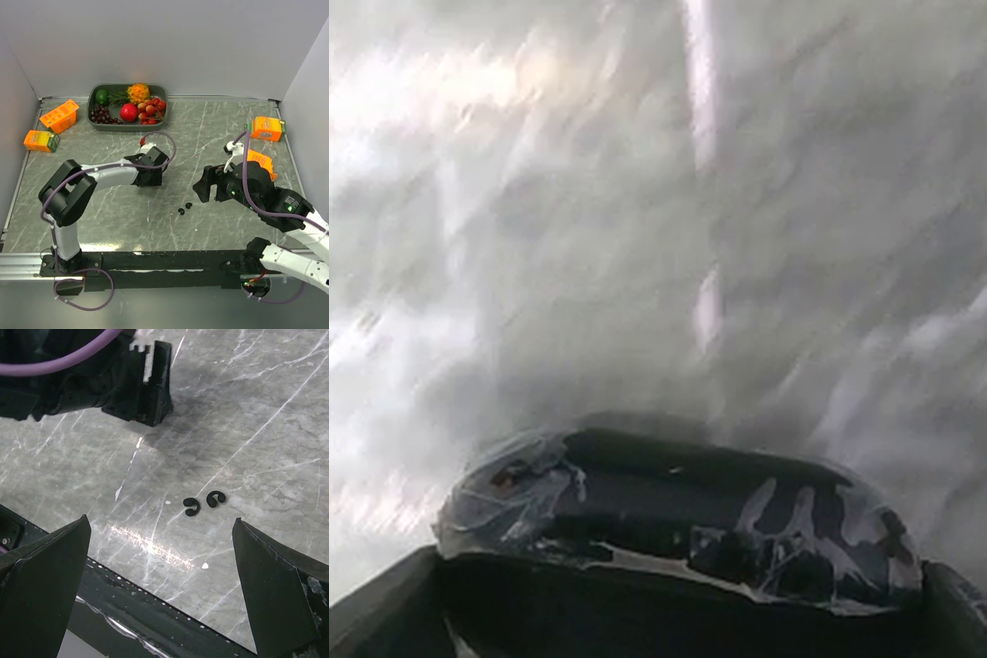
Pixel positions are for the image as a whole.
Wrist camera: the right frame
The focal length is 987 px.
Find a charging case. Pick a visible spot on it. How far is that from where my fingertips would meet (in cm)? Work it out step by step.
Where the fingertips would meet: pixel (693, 578), depth ~ 14.9 cm
Charging case: pixel (674, 531), depth ~ 12.3 cm
Ahead = object depth - fingertip depth = 12.3 - 14.9 = -2.6 cm
Right of the fingertips ~ -0.1 cm
Down from the fingertips ~ -0.9 cm
Total distance = sqrt(ahead**2 + right**2 + down**2) = sqrt((-2.6)**2 + (-0.1)**2 + (-0.9)**2) = 2.8 cm
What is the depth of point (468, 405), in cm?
14.6
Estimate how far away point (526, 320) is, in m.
0.14
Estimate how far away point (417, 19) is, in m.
0.13
